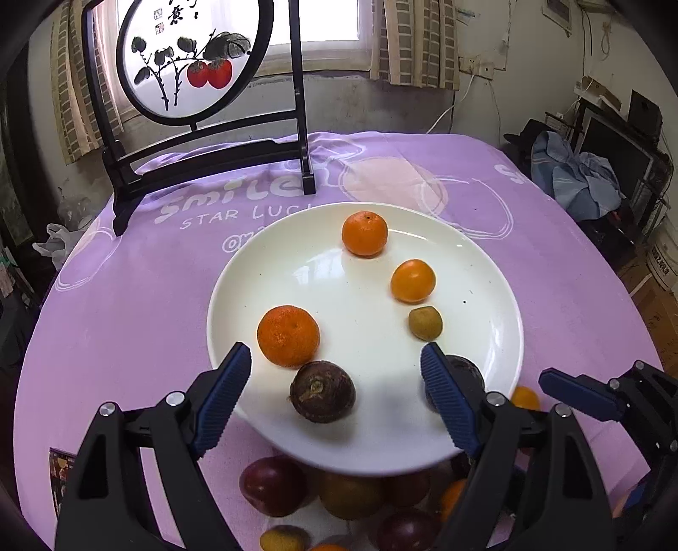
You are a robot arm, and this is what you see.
**Question:** Tell me the distance from the viewpoint to point [452, 475]. [cm]
**Answer:** Its depth is about 13.0 cm.

**Question:** Compute the norm of the vector from point [345, 58] to point [481, 94]. [cm]
**Answer:** ~61.8 cm

**Question:** I need the actual distance from point [452, 475] to point [263, 301], not the on-screen one. [cm]
**Answer:** The distance is about 20.9 cm.

**Question:** How far is point [227, 270] from where the picture was taken in cm?
**Answer:** 21.1 cm or so.

**Question:** If you stretched a string from point [392, 91] straight to point [274, 106], how long would it be in cm?
**Answer:** 46.2 cm

**Question:** distance camera point [481, 94]
[cm]
**Answer:** Depth: 80.1 cm.

